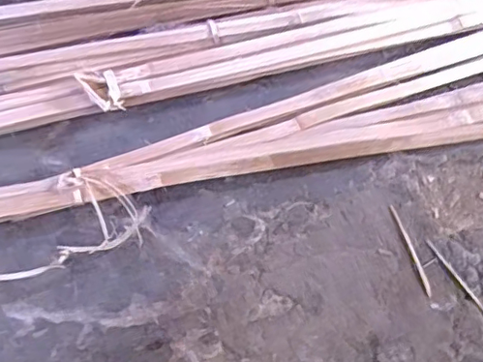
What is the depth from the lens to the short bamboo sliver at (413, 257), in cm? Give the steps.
Edge pixels: (391, 204), (431, 298)
Actual size parallel to the image plane ≈ 12.3 cm
Apparent size = √((431 - 391)² + (298 - 204)²) = 102 px
Focal length ≈ 550 px
Depth = focal length · actual size / apparent size = 550 · 12.3 / 102 = 66.3 cm
